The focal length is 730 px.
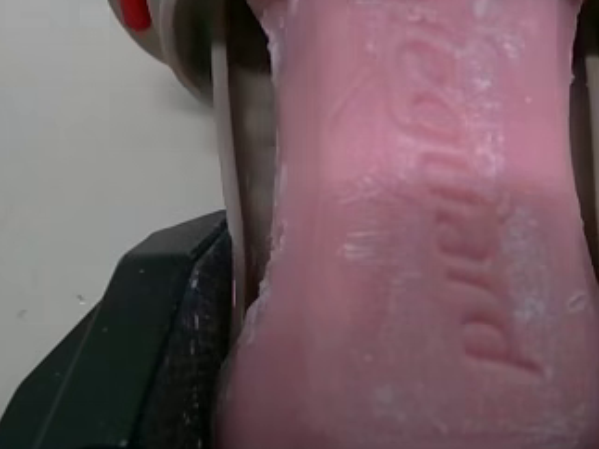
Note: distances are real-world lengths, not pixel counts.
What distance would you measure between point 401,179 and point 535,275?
0.056ft

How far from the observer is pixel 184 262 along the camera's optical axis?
0.081 metres

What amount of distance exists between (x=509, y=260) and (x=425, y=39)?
0.026m

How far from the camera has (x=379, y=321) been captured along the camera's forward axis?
0.236ft

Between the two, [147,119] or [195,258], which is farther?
[147,119]

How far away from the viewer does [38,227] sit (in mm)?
117

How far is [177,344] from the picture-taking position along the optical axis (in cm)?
7.3

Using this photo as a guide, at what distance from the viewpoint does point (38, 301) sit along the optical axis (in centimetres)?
11.4

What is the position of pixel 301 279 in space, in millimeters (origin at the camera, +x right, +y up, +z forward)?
(0, -6, 76)

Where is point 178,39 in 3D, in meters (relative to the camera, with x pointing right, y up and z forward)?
(-0.017, 0.026, 0.100)

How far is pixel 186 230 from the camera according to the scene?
9.2 centimetres

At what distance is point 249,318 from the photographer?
0.081 m

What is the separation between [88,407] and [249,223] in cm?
3.6

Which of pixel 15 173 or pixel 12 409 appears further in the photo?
pixel 15 173

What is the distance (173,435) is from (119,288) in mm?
16

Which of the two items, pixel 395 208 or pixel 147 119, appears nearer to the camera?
pixel 395 208

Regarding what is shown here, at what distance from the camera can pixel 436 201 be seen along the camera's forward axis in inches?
2.96

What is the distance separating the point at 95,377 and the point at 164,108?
0.205ft

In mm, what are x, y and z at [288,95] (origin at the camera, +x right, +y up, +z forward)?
(-1, 15, 84)

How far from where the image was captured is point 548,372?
0.071 metres
